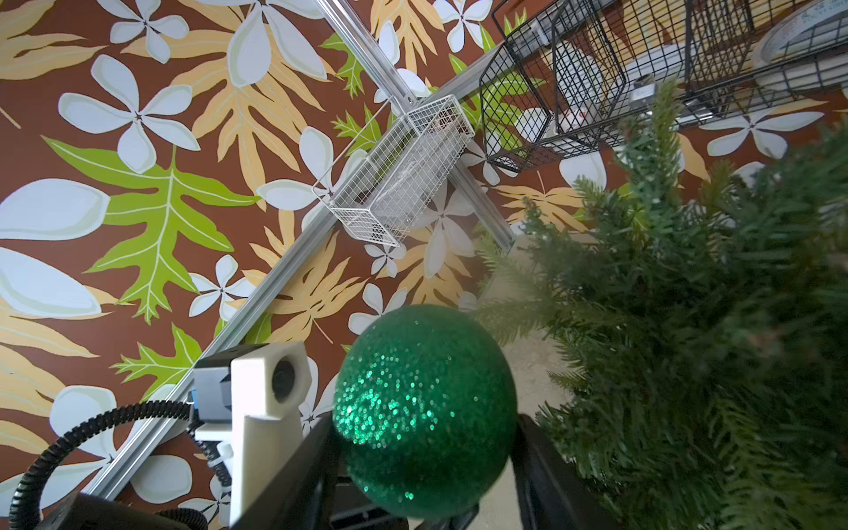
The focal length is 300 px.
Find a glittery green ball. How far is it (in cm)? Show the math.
Position in the image: (425, 411)
Edges: (341, 437), (514, 385)
Apparent size = sqrt((514 - 341)^2 + (437 - 385)^2) = 181 px
Real size ≈ 5.1 cm
Depth = focal length * real size / apparent size = 300 * 5.1 / 181 = 8.5 cm
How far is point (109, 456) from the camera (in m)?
0.429
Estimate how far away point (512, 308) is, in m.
0.183
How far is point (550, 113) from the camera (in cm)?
45.8
